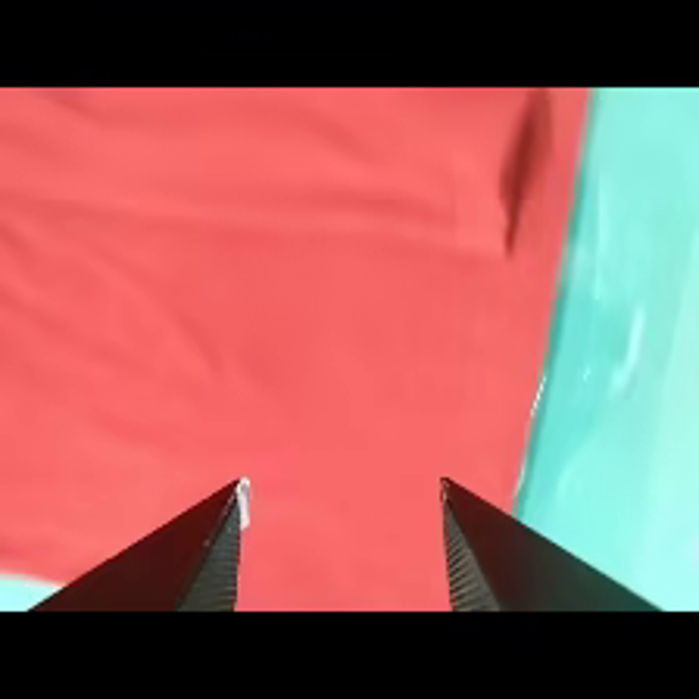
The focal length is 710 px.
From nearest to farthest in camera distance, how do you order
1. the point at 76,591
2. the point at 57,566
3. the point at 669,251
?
the point at 76,591
the point at 669,251
the point at 57,566

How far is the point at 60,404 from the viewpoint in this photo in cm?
37.5

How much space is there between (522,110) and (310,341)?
13.0cm

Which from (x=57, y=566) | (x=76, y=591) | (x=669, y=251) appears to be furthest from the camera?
(x=57, y=566)

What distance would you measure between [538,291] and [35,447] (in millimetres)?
267

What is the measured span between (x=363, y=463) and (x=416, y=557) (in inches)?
2.08

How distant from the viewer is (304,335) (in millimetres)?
330

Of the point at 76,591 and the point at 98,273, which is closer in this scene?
the point at 76,591

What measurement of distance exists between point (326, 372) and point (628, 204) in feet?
0.47

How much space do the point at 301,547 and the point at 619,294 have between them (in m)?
0.19

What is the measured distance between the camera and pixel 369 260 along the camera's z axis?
314 millimetres

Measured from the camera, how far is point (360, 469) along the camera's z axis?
34.1 centimetres

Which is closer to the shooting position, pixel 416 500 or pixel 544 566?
pixel 544 566

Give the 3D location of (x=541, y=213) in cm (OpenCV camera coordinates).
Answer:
(9.7, -7.1, 29.1)

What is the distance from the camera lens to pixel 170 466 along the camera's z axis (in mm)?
368

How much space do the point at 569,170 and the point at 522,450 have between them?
0.392 feet

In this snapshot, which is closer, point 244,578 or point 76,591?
point 76,591

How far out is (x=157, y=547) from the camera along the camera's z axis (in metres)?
0.13

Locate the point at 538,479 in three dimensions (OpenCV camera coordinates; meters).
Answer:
(0.105, 0.040, 0.320)

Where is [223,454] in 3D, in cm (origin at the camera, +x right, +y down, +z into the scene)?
(-4.0, 3.3, 35.8)

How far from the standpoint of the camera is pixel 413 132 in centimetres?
29.6

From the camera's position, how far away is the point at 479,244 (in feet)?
0.98

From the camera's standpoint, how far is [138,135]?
1.070ft
